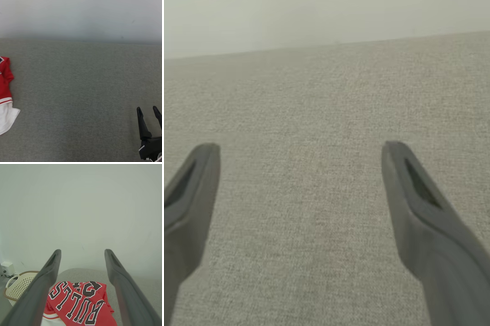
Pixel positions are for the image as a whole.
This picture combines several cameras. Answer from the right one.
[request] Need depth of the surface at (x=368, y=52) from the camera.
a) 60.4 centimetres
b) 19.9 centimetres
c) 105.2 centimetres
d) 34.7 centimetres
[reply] d
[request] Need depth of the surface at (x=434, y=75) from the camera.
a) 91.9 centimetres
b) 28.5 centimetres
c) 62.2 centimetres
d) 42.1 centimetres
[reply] b
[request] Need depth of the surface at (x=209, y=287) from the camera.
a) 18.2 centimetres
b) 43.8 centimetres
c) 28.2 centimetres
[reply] a
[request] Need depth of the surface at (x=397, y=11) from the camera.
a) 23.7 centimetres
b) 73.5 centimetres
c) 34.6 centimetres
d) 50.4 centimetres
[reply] d
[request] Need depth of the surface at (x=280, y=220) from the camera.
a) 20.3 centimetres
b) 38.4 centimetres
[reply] a
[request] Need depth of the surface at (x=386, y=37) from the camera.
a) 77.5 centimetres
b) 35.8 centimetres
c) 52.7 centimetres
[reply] c
